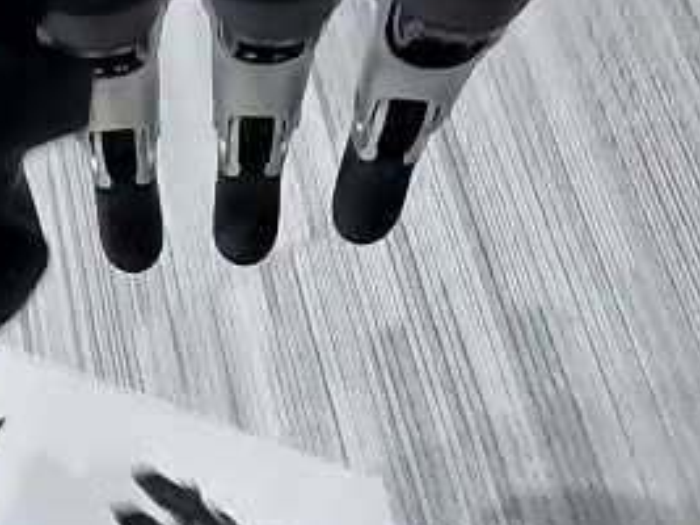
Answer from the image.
From the camera's point of view, is the spot at pixel (465, 32) or the spot at pixel (507, 190) farther away?
Answer:
spot at pixel (507, 190)
Compared to the spot at pixel (17, 227), how much farther from the lens is the spot at pixel (557, 61)? Give it in metres.
Answer:
0.605
For the log: distance between the spot at pixel (17, 227) and the spot at pixel (557, 61)? Give it in metres.
Answer:
0.646
Under 1.2 m from the camera, the spot at pixel (418, 216)? Reply YES or NO.
Answer:
YES.
How far is the spot at pixel (669, 43) from where the picture was taken? Give it in metres.
Answer:
0.634
Checking: how far is the spot at pixel (646, 127) from my camera right now? Give it in metres.
Answer:
0.621
Estimate the true distance between the spot at pixel (646, 127) and the spot at pixel (507, 190). Give it in metres.
Answer:
0.097
If you stretched a string from the spot at pixel (669, 43) straight to the spot at pixel (465, 32), how long would it be? Give it in metres.
Answer:
0.584
